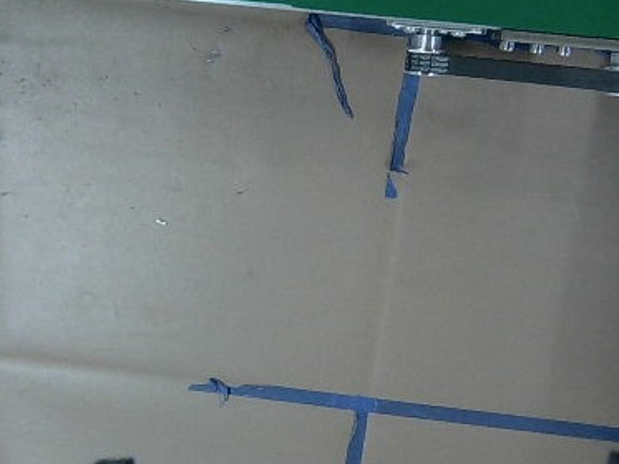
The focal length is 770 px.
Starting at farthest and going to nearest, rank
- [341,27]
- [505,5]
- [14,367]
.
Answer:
[14,367], [341,27], [505,5]

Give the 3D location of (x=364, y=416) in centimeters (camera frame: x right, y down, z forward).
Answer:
(3.5, 12.0, 50.6)

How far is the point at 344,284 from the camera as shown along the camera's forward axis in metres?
0.484

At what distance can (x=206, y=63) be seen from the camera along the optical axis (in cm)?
45.3

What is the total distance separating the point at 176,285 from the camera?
489 millimetres

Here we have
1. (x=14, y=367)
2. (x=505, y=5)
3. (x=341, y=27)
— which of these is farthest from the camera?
(x=14, y=367)

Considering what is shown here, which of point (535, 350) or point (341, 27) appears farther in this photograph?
point (535, 350)

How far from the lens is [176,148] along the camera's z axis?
467mm

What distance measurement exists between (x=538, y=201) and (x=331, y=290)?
0.453ft

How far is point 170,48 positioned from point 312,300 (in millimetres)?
177

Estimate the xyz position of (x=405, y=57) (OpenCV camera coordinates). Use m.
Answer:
(0.056, -0.102, 0.447)

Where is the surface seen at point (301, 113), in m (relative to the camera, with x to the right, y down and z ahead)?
(-0.005, -0.071, 0.459)

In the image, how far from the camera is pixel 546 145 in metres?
0.457

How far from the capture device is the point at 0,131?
18.46 inches

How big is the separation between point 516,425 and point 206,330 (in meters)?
0.209

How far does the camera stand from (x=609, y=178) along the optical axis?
46.0cm

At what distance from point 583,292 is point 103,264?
29.9 cm

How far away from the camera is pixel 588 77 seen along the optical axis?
0.380 metres

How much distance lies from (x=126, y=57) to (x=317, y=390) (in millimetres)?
240

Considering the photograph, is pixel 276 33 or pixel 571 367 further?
pixel 571 367

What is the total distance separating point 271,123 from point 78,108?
11.7 centimetres

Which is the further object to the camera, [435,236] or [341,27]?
[435,236]

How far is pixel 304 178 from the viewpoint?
46.8cm
